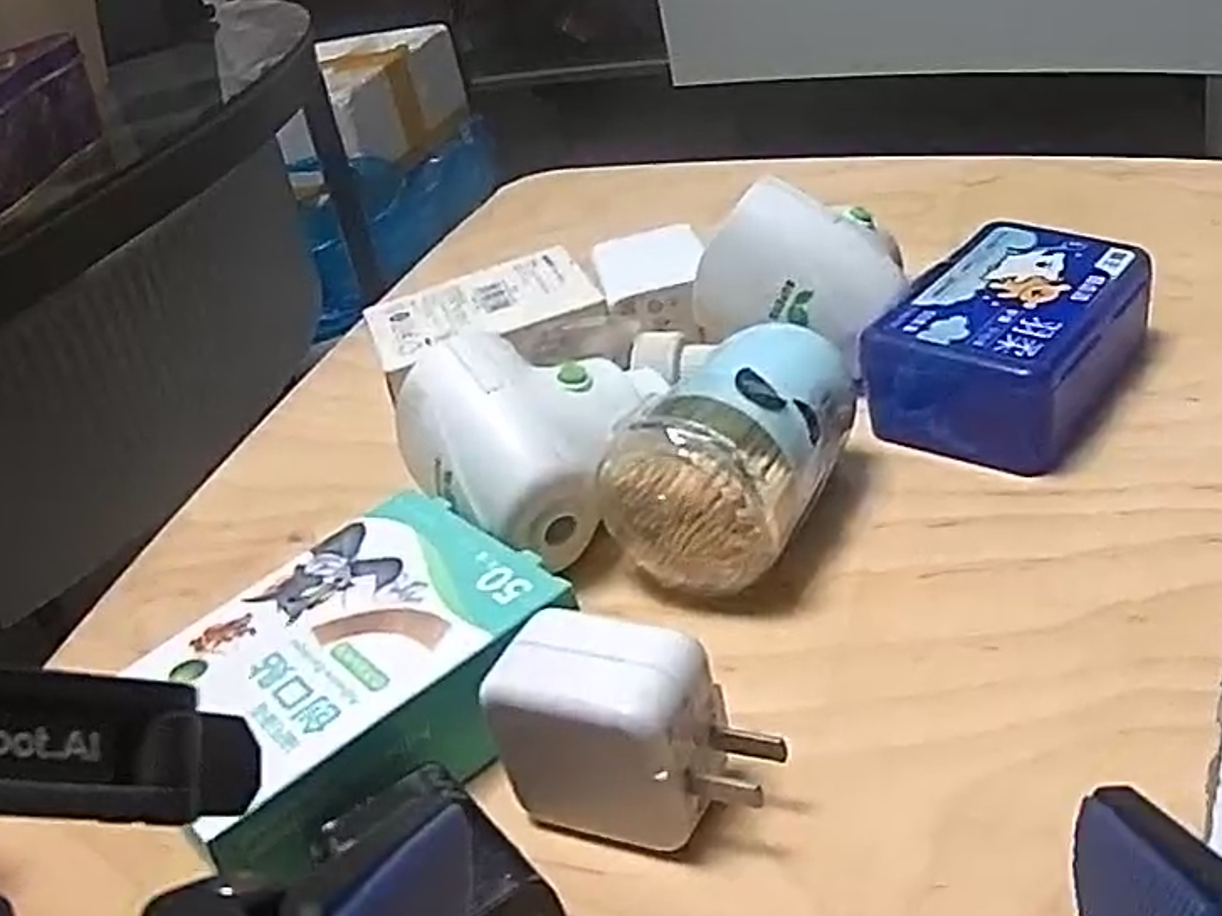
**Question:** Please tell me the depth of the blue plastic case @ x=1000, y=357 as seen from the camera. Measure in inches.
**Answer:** Approximately 12.6 inches.

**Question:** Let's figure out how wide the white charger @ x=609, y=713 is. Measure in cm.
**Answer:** Approximately 5.0 centimetres.

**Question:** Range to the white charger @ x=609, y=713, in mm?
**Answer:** Approximately 225 millimetres.

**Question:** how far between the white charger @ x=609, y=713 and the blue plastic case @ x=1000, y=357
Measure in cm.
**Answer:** Approximately 15.1 centimetres.

